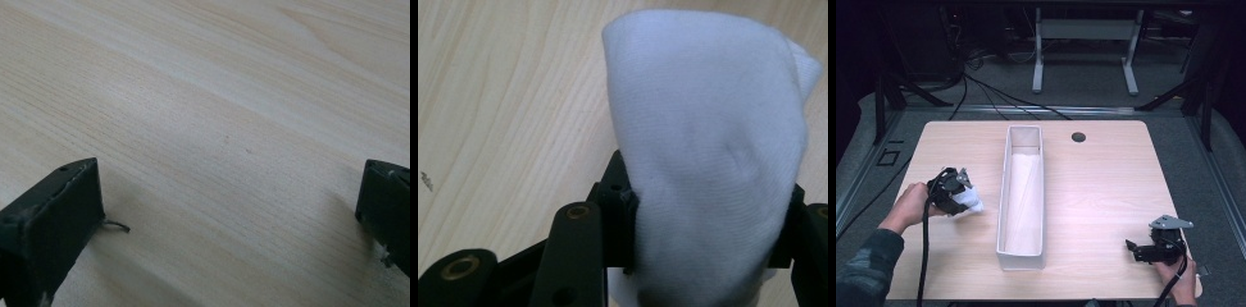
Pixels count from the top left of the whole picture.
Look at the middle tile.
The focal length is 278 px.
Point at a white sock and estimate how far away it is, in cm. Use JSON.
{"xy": [707, 142], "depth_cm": 7.4}
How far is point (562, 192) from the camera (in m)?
0.176
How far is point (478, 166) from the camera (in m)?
0.188
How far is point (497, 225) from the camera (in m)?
0.185
